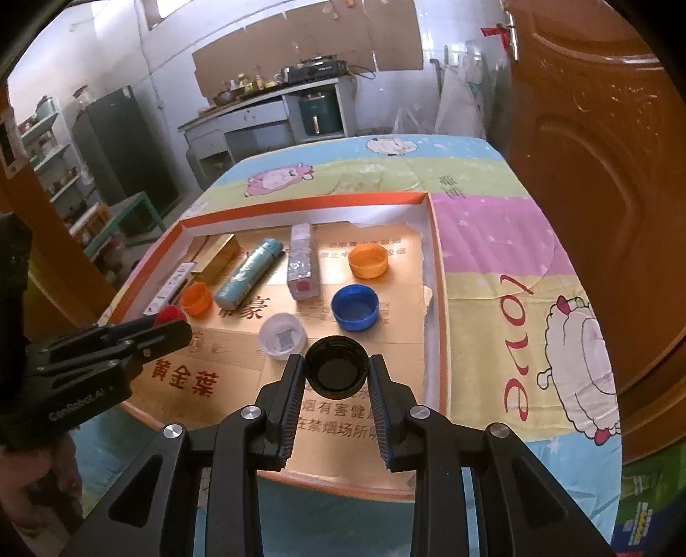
For it to be horizontally centred in the picture, the cartoon-print cloth @ (530,362) would have to travel to the left.
For the blue cap @ (356,302) to get to the cartoon-print cloth @ (530,362), it must be dragged across the image to the right.
